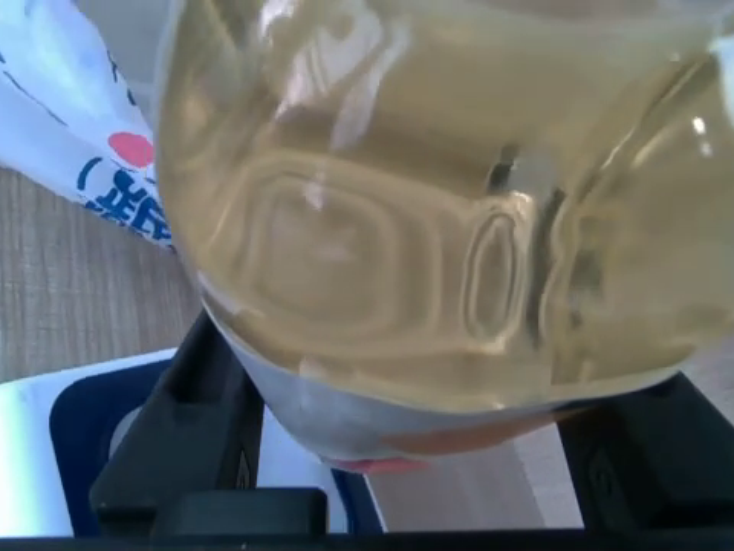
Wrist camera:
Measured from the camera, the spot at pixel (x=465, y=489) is 370 mm away.
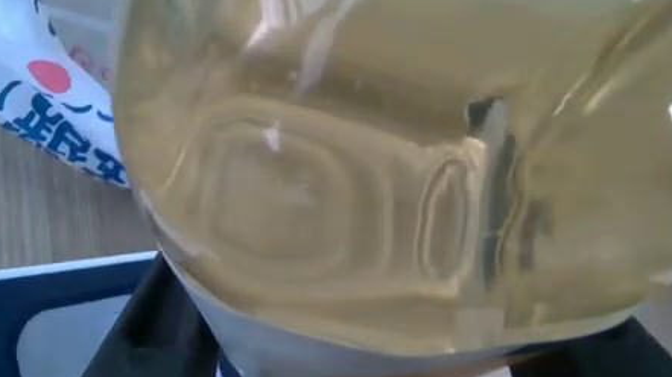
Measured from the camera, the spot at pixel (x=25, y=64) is 159 mm away.
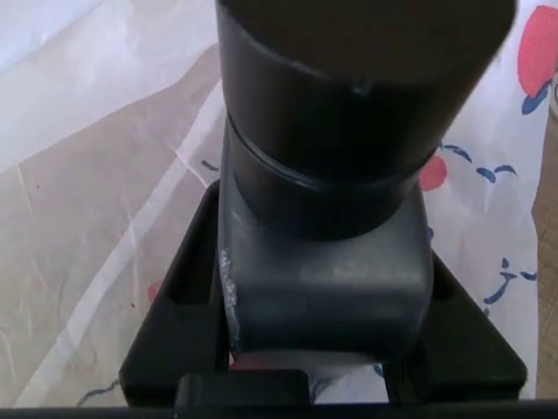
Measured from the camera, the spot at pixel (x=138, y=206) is 173 mm away.
